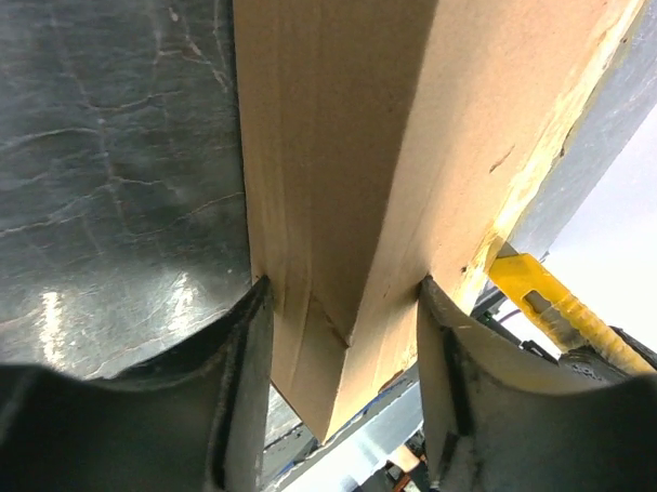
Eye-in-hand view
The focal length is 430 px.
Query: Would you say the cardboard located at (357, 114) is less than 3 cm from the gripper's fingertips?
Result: No.
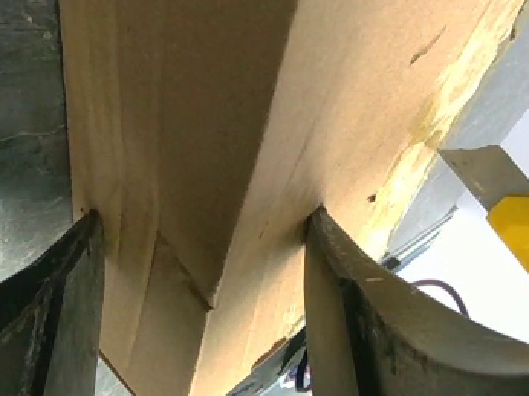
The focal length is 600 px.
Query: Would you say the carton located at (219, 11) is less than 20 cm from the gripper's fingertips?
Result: Yes.
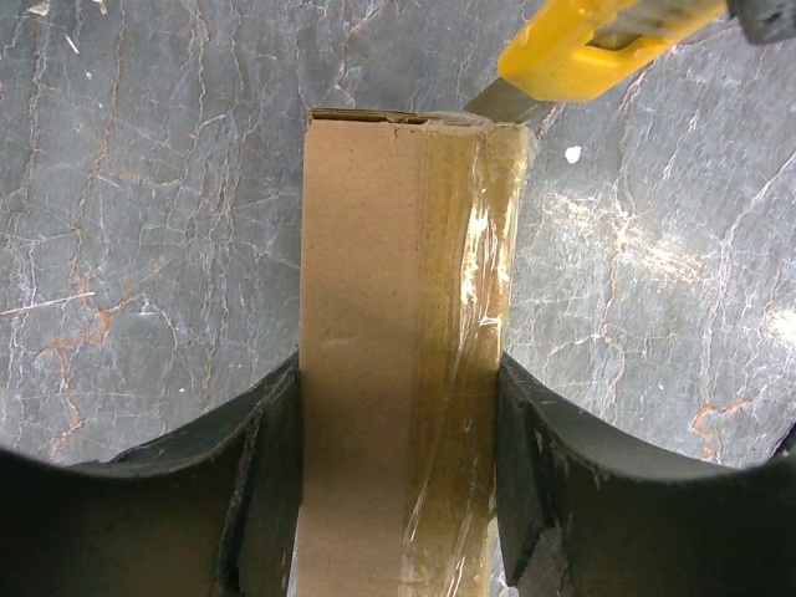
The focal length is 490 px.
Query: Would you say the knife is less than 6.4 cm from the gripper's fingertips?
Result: No.
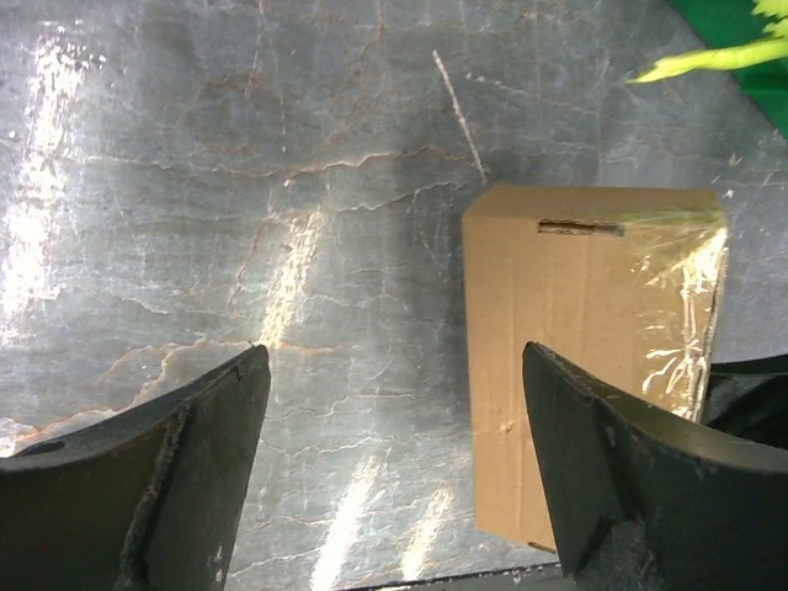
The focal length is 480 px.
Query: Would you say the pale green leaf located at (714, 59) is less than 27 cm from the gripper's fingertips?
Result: Yes.
